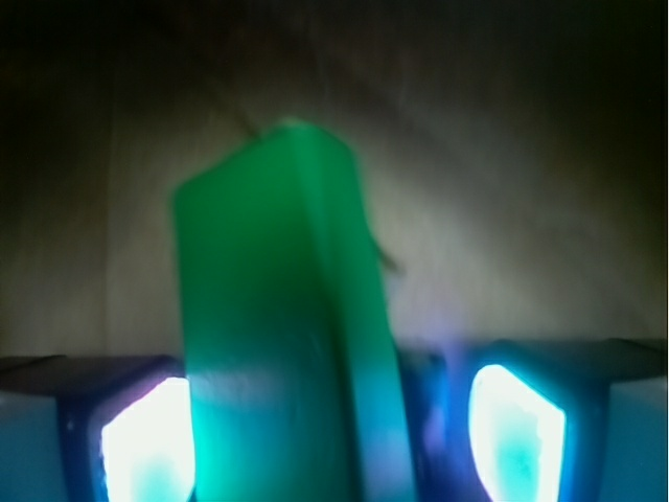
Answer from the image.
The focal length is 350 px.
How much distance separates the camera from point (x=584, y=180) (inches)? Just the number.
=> 3
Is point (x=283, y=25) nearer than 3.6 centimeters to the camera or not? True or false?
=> false
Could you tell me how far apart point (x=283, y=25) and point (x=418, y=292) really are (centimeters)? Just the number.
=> 6
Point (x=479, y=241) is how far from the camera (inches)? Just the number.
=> 3
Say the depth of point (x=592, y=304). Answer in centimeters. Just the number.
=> 7
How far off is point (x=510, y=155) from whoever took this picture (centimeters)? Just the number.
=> 7
